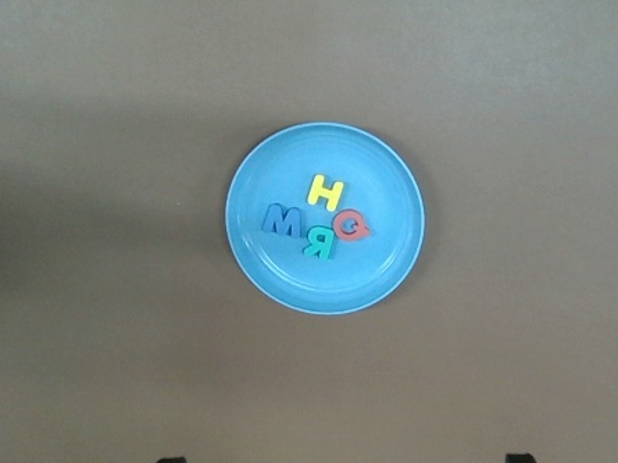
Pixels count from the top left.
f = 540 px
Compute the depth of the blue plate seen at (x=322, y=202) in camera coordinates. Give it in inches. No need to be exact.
21 in.
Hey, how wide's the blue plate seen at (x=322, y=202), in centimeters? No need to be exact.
Roughly 20 cm.
